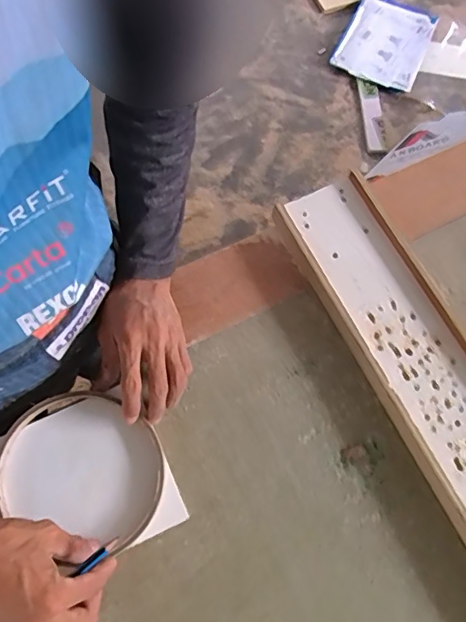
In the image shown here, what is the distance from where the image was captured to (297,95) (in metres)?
1.612

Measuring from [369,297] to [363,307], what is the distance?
13 millimetres

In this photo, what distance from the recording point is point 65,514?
495 mm

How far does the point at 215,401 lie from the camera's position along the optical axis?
1.777 ft

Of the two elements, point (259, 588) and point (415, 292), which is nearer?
point (259, 588)

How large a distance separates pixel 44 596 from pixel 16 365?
0.627 ft

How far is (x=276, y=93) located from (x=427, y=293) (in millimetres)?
1251

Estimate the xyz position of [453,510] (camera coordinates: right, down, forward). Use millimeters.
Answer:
(211, 191, 493)

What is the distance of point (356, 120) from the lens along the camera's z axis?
157.3 cm

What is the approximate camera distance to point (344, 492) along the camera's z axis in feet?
1.686

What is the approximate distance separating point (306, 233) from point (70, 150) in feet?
0.984

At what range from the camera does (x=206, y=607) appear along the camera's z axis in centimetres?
47.6

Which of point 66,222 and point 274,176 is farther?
point 274,176

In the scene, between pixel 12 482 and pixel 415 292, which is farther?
pixel 415 292

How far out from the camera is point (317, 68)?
162.9 cm

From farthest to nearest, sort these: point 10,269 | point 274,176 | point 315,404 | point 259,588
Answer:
point 274,176
point 315,404
point 259,588
point 10,269

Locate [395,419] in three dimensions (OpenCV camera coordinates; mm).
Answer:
(166, 111, 524)

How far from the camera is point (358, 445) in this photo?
529mm

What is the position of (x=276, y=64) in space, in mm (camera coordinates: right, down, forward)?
(141, -804, 1630)

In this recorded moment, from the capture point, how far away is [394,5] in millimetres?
1648

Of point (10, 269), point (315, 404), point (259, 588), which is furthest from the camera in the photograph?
point (315, 404)

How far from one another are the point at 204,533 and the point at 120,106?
0.413 meters

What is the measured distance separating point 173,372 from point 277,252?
19.7 cm
